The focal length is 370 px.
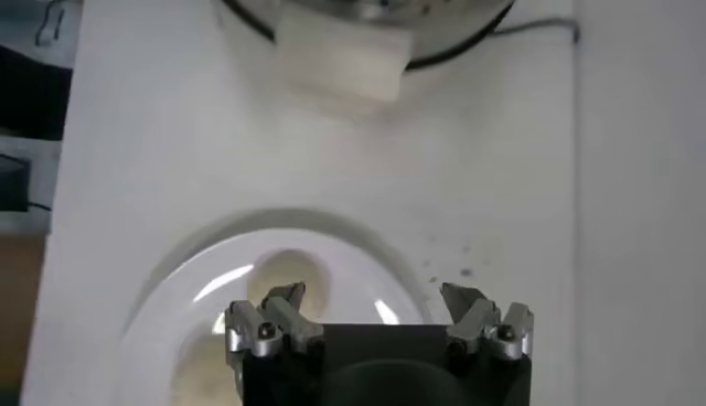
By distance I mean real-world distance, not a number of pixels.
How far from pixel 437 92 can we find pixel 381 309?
0.870 feet

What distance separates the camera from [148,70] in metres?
0.39

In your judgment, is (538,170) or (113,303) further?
(538,170)

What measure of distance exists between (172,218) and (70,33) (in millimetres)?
800

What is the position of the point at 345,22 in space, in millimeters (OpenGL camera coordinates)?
(-7, 113, -222)

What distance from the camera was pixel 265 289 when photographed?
378mm

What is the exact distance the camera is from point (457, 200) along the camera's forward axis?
436 mm

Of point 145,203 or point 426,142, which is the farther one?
point 426,142

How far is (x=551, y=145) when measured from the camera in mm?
465

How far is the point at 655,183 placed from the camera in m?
0.37

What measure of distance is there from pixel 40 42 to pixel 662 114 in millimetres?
1216

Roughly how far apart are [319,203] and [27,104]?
791 millimetres

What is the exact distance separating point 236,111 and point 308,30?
209 mm

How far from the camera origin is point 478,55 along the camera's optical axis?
45.9 cm

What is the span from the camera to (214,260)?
1.185 feet

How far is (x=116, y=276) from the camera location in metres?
0.36

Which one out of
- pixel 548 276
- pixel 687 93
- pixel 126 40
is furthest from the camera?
pixel 548 276

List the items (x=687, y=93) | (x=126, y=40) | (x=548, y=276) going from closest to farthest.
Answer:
(x=687, y=93) < (x=126, y=40) < (x=548, y=276)

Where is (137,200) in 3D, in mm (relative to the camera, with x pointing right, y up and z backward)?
(-227, 7, -375)

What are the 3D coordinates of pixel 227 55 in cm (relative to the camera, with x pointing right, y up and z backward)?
(-14.4, 16.9, -40.5)

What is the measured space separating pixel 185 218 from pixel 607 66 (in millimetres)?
518

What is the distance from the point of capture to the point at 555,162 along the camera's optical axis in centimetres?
46.4
